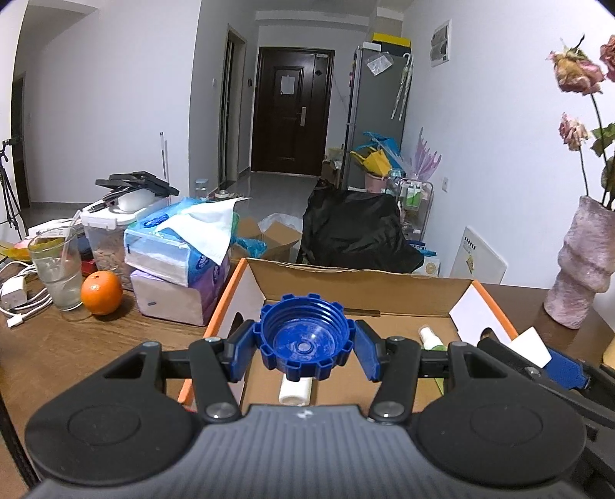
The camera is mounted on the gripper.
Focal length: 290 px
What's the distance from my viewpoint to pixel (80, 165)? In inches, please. 91.0 in from the camera.
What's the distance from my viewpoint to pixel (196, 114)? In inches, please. 91.7 in from the camera.
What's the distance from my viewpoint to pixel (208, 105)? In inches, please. 100.4 in from the camera.
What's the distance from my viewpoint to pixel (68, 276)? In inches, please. 12.2 in from the camera.
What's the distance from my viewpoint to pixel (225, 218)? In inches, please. 13.2 in from the camera.
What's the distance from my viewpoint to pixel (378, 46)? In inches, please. 86.1 in from the camera.
